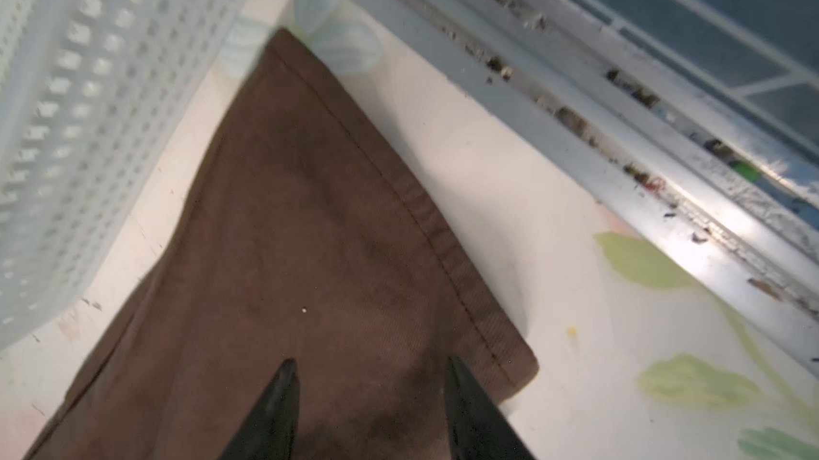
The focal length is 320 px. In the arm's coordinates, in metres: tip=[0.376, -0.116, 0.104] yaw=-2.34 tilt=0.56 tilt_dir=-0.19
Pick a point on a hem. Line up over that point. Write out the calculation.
Hem: at (423, 207)
Where the gripper would land: (412, 284)
Offset right in the image ≈ 0.006 m
Offset up in the image ≈ 0.038 m
Image right, in the arm's axes = (cos(yaw), sin(yaw)) = (cos(-2.34), sin(-2.34)) = (-0.696, -0.718)
Image up, in the arm's axes = (-sin(yaw), cos(yaw)) = (0.718, -0.696)
Move = offset right × image right + offset up × image up = 0.006 × (-0.696, -0.718) + 0.038 × (0.718, -0.696) = (0.023, -0.031) m
Goal = tip + move = (0.376, -0.116) + (0.023, -0.031) = (0.399, -0.147) m
Distance to move = √(0.023² + (-0.031)²) = 0.039 m
Lined up already (within 0.02 m)? 0.039 ≥ 0.02, so no
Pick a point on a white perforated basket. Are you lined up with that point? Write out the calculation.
White perforated basket: at (48, 87)
Where the gripper would land: (412, 284)
Offset right in the image ≈ -0.124 m
Offset up in the image ≈ 0.085 m
Image right, in the arm's axes = (cos(yaw), sin(yaw)) = (cos(-2.34), sin(-2.34)) = (-0.696, -0.718)
Image up, in the arm's axes = (-sin(yaw), cos(yaw)) = (0.718, -0.696)
Move = offset right × image right + offset up × image up = -0.124 × (-0.696, -0.718) + 0.085 × (0.718, -0.696) = (0.147, 0.030) m
Goal = tip + move = (0.376, -0.116) + (0.147, 0.030) = (0.523, -0.086) m
Distance to move = √(0.147² + 0.030²) = 0.150 m
Lined up (within 0.02 m)? 0.150 ≥ 0.02, so no
